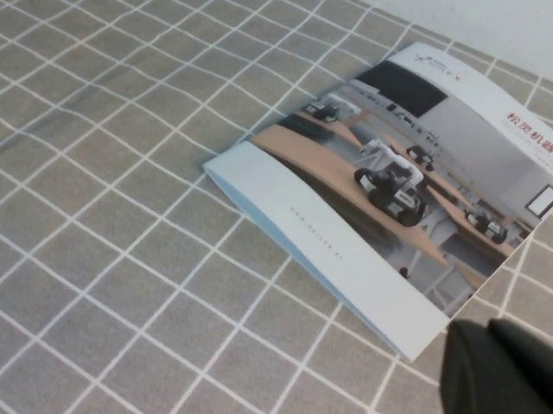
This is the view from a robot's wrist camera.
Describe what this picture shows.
A glossy brochure with pictures of wheeled robots on its cover lies on a grey checked cloth, with part of a dark gripper at the lower right.
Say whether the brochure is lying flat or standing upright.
The brochure is lying flat on the cloth.
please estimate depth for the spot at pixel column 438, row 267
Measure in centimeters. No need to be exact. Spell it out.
thirty-eight centimetres
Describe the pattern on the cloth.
The cloth is grey with a grid of white lines.
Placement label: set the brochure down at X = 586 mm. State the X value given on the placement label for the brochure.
The label gives an X value of 586 mm.
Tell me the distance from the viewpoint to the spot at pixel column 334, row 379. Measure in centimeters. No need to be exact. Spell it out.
thirty-three centimetres
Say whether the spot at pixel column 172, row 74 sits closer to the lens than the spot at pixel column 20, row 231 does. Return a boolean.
false
